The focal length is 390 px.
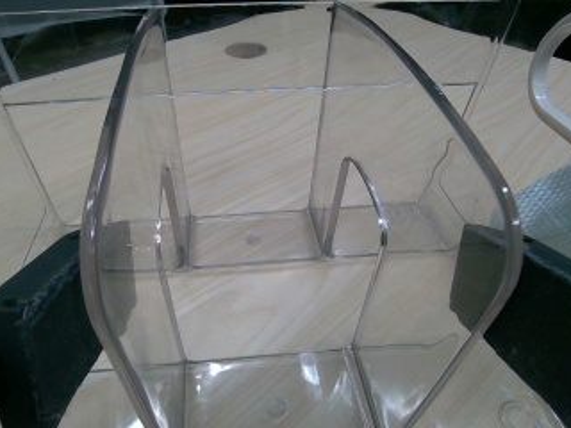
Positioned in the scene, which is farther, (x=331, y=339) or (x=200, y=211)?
(x=200, y=211)

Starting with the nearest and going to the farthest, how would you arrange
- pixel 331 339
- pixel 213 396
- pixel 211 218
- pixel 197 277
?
pixel 213 396 < pixel 331 339 < pixel 197 277 < pixel 211 218

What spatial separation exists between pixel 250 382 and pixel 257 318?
1.30 inches

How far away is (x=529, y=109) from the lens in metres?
0.36

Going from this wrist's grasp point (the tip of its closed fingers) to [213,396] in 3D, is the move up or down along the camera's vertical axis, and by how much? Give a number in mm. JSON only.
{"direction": "down", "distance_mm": 72}

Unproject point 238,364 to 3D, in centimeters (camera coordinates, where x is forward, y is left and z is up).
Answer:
(17.8, 2.2, -7.0)

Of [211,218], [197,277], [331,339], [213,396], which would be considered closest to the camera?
[213,396]

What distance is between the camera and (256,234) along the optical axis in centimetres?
23.8

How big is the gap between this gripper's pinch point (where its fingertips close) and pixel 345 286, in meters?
0.11

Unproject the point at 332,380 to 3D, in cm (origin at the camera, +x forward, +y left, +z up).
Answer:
(17.5, -2.1, -7.5)

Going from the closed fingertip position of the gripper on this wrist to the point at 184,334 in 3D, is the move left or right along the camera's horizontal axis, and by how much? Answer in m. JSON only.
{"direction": "left", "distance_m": 0.051}

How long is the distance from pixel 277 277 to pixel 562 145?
0.867ft

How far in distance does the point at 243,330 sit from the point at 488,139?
10.14 inches

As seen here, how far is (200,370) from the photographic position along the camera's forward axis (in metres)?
0.17

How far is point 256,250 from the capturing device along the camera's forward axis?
0.751 feet

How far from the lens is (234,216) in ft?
0.81

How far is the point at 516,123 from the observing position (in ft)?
1.13

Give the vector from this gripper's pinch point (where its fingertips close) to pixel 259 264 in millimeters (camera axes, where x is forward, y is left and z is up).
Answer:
(107, 16, -21)

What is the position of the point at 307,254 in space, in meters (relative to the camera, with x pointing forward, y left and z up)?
(0.228, -0.013, -0.023)

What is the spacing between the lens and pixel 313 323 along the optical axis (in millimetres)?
196

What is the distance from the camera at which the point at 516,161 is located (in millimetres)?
305

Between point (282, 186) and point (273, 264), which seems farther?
point (282, 186)

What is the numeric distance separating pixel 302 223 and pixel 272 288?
5.3 cm

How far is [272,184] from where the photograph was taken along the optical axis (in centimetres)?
27.0

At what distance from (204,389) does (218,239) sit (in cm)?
9.0

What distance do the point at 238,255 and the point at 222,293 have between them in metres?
0.03

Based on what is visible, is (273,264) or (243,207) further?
(243,207)
